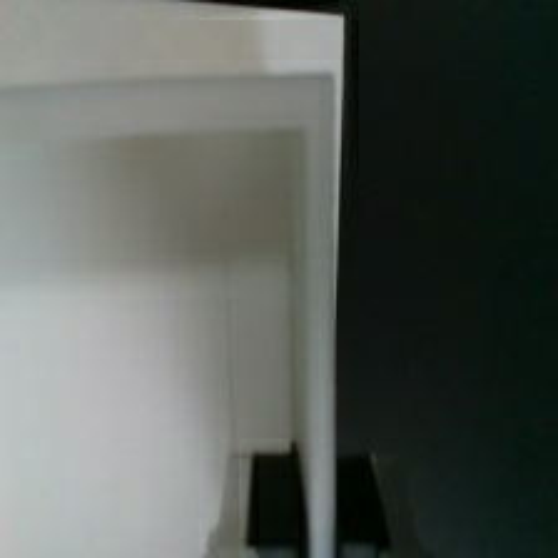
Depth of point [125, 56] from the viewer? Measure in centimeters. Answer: 14.1 cm
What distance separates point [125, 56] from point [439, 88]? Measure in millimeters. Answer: 132 mm
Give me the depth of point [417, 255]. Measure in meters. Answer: 0.185 m
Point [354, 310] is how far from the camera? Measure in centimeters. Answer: 18.4 cm
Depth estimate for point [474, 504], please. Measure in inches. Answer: 8.0 in
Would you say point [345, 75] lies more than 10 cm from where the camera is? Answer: Yes
